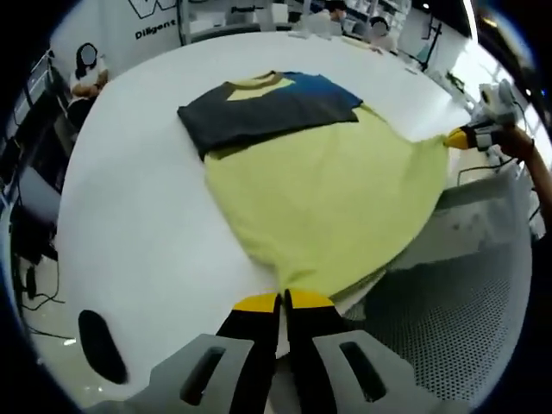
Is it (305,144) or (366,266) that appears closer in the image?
(366,266)

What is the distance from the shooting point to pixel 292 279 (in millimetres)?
160

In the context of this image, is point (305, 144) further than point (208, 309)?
Yes

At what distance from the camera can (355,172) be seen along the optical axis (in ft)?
0.759

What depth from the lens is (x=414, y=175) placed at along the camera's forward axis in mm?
247

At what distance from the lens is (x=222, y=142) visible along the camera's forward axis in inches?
8.48

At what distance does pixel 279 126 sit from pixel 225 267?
0.663 feet

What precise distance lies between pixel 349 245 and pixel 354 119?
243 mm

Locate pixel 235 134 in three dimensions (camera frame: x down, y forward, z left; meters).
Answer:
(-0.095, 0.226, 0.060)

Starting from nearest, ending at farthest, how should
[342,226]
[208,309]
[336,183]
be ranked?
[208,309], [342,226], [336,183]

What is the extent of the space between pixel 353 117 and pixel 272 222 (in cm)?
25.3

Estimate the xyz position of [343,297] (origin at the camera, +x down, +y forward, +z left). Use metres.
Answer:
(0.087, 0.151, -0.060)

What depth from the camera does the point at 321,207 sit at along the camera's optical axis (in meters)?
0.200

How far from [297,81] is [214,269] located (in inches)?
15.64

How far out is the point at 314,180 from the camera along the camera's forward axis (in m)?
0.216

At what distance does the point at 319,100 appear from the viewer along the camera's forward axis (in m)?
0.303

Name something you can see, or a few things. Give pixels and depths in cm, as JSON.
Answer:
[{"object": "yellow collar", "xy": [259, 82], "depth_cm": 32.1}, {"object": "garment", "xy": [319, 190], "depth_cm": 21.1}, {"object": "table", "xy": [147, 216], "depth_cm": 17.9}, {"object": "blue sleeve", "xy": [323, 86], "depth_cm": 33.9}, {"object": "dark grey sleeve", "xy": [250, 112], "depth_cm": 26.0}]

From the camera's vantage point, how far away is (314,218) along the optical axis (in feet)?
0.633
